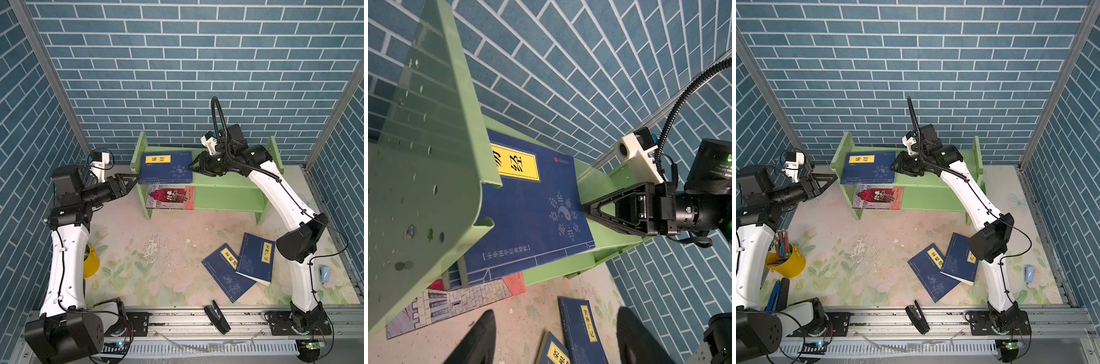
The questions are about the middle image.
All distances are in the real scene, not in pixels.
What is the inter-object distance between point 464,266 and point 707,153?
289 millimetres

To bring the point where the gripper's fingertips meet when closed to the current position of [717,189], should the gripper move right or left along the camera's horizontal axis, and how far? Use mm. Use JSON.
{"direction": "right", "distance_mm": 205}

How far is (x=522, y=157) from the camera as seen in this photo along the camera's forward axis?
23.6 centimetres

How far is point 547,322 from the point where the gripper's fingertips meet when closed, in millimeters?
500

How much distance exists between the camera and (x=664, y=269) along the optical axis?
30.86 inches

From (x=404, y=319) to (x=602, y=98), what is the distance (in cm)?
67.6

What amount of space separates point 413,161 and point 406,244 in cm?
6.1

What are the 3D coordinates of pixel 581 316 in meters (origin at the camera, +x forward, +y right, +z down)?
(0.576, 0.092, 0.373)

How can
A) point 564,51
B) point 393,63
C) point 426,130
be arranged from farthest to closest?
point 564,51
point 393,63
point 426,130

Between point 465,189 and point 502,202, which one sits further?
point 502,202

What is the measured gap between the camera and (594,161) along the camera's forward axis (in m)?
0.998

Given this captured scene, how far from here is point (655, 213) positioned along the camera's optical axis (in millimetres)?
248

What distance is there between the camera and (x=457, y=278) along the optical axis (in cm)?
13.9

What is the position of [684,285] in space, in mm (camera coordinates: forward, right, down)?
(736, 514, 368)

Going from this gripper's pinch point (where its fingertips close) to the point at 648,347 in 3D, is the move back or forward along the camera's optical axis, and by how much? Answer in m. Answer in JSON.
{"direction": "back", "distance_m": 0.026}

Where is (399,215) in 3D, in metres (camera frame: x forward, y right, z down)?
(0.176, -0.127, 0.027)

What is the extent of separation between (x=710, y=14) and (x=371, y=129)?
87.7 cm

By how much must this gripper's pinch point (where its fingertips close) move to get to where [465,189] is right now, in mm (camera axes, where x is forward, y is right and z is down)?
(17, -46, -54)

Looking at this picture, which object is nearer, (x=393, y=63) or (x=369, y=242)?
(x=369, y=242)

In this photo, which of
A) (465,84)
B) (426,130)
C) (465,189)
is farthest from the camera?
(426,130)

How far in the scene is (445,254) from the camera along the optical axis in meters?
0.113

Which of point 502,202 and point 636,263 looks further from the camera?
point 636,263

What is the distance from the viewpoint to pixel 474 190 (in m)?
0.100

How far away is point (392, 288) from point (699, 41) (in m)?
0.879

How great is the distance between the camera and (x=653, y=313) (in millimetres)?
790

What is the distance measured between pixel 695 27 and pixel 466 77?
28.30 inches

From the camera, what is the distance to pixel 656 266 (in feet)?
2.640
